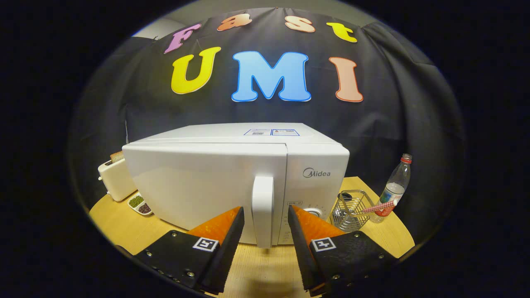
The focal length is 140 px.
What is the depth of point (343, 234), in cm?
6.8
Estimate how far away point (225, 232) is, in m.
0.083
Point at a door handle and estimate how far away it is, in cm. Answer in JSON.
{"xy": [263, 210], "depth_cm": 11.9}
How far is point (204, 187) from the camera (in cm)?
14.6
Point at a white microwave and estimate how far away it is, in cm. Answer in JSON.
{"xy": [232, 182], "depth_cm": 13.9}
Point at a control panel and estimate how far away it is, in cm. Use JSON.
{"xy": [316, 194], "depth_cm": 14.2}
